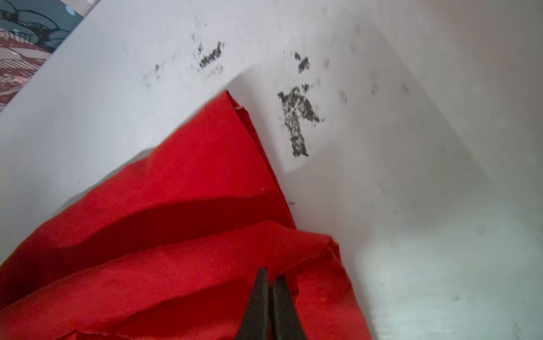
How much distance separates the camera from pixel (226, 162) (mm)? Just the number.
144
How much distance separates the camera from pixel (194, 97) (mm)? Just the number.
166
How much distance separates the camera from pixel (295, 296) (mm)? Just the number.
115
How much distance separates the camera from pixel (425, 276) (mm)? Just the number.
105
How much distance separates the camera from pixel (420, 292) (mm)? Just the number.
106
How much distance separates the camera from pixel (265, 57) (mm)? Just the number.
143
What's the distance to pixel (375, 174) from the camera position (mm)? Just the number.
115
